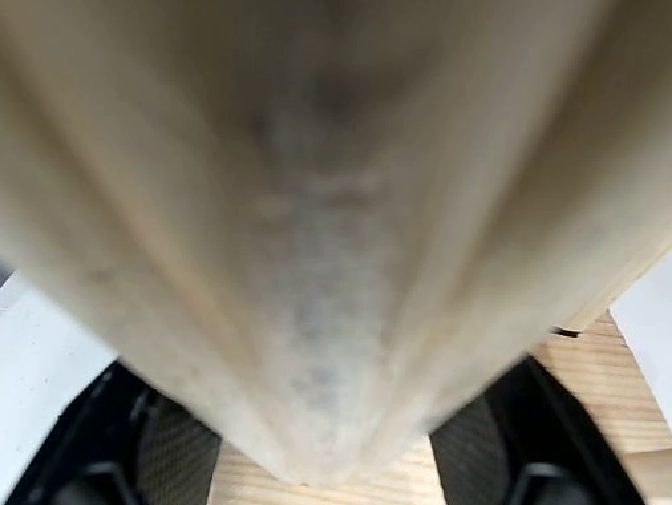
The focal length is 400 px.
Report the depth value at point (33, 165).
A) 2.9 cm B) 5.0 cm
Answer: B
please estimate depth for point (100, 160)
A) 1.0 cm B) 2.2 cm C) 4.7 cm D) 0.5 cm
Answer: C
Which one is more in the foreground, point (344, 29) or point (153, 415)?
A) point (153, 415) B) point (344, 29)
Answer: B
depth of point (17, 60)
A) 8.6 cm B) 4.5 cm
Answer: B
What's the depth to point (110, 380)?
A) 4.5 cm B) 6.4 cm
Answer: B
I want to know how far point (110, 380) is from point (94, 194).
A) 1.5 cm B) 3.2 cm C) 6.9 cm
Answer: B
